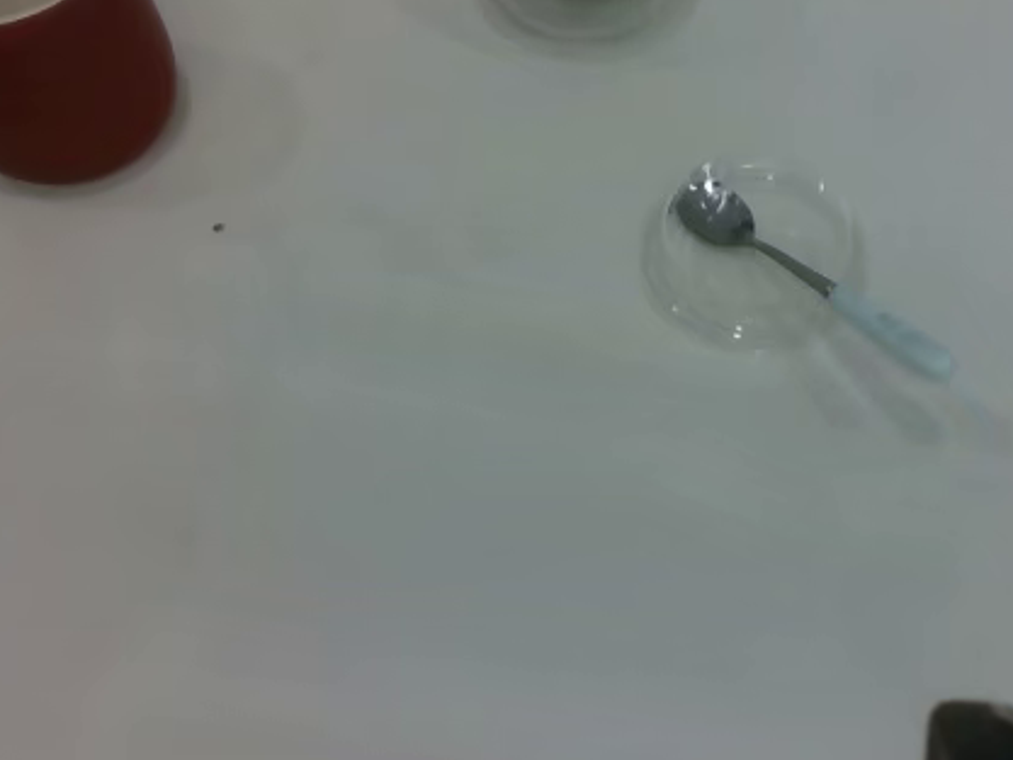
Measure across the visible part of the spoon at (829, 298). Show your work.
Real span ~ 12.9 cm
Edge pixels: (680, 188), (942, 382)
Span in pixels = sqrt((942 - 680)**2 + (382 - 188)**2) = 326 px
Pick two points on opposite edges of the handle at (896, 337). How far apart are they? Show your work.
Real span ~ 5.5 cm
Edge pixels: (829, 292), (950, 373)
Span in pixels = sqrt((950 - 829)**2 + (373 - 292)**2) = 146 px
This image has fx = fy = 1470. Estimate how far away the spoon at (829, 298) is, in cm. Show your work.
Distance = focal length * real span / span in pixels = 1470 * 12.9 / 326 = 58.2 cm
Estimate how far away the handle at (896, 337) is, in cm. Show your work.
Distance = focal length * real span / span in pixels = 1470 * 5.5 / 146 = 55.4 cm
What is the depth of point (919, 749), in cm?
47.2
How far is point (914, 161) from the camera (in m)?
0.60
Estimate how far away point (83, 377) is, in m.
0.55
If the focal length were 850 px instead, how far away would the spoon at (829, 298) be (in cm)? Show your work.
Distance = focal length * real span / span in pixels = 850 * 12.9 / 326 = 33.6 cm
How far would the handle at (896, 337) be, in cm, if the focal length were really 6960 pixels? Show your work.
Distance = focal length * real span / span in pixels = 6960 * 5.5 / 146 = 262.2 cm
